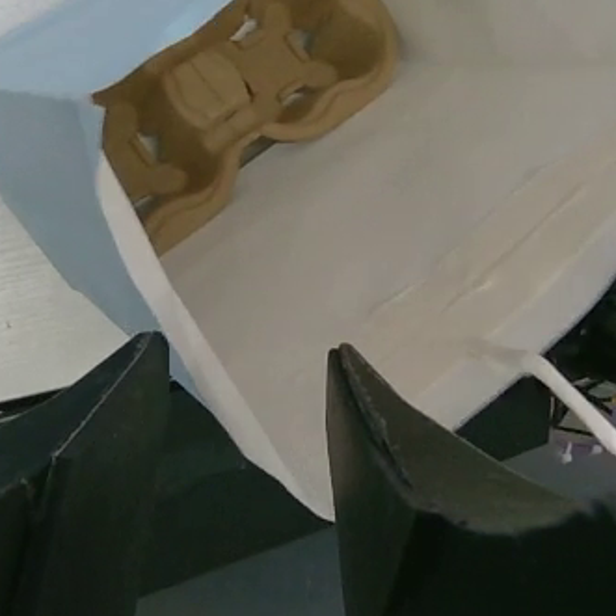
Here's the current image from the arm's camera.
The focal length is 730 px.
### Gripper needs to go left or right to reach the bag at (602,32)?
Easy: right.

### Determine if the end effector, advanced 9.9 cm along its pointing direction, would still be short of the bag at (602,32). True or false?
True

